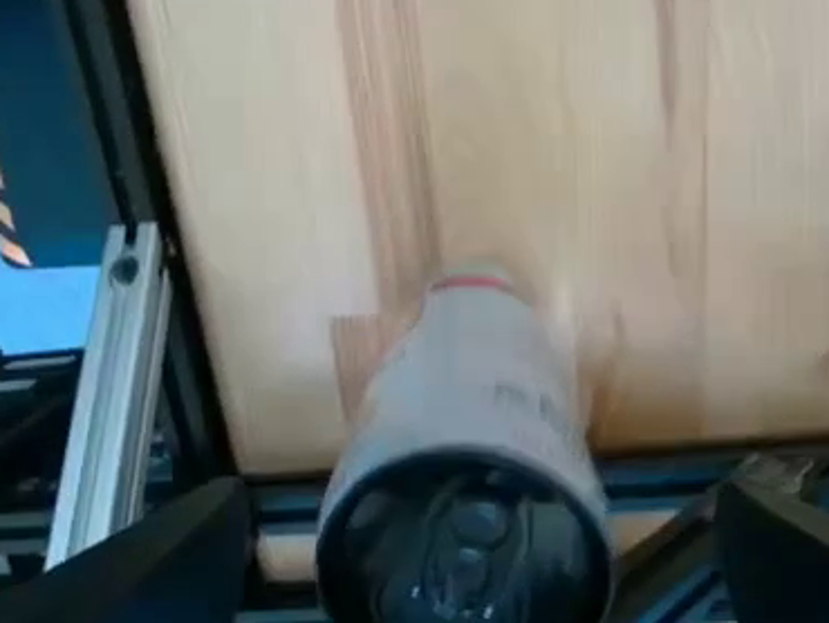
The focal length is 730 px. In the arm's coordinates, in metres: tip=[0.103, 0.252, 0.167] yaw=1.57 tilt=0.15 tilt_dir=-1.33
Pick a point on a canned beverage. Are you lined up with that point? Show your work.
Canned beverage: at (464, 554)
Going straight down, the gripper lands at: (499, 458)
Gap right in the picture ≈ -0.005 m
Gap up in the picture ≈ -0.018 m
Picture right, in the arm's axes = (cos(yaw), sin(yaw)) = (cos(1.57), sin(1.57)) = (0.001, 1.000)
Picture up, in the arm's axes = (-sin(yaw), cos(yaw)) = (-1.000, 0.001)
Move = gap right × picture right + gap up × picture up = -0.005 × (0.001, 1.000) + (-0.018) × (-1.000, 0.001) = (0.018, -0.005) m
Target = tip + move = (0.103, 0.252) + (0.018, -0.005) = (0.121, 0.247) m
Distance to move = √(0.018² + (-0.005)²) = 0.019 m
Lined up (within 0.02 m)? 0.019 < 0.02, so yes
